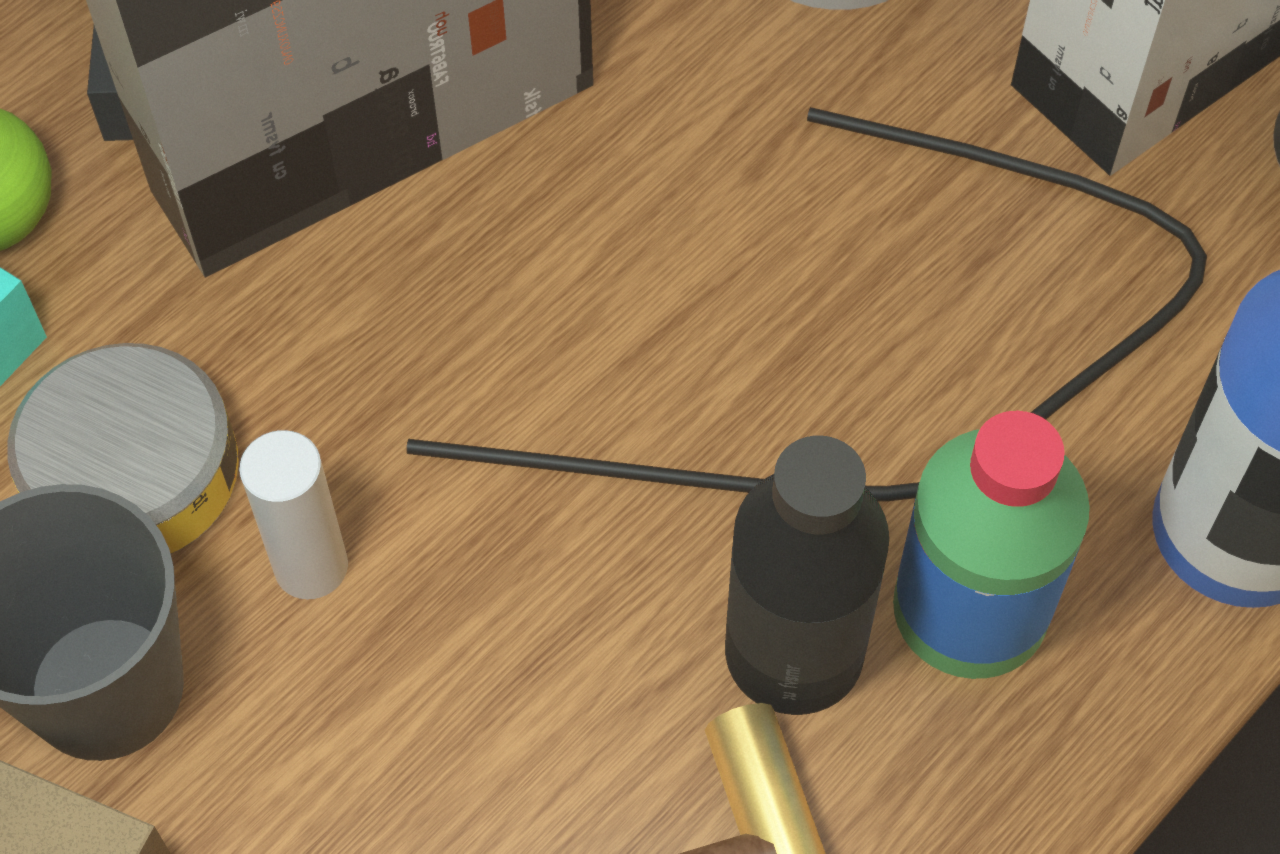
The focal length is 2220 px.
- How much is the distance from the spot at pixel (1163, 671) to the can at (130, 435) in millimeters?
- About 406 mm.
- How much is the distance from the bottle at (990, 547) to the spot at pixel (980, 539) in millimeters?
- About 4 mm.
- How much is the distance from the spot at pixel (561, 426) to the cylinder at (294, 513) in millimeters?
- About 140 mm.
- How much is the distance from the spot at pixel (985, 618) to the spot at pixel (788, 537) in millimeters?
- About 100 mm.
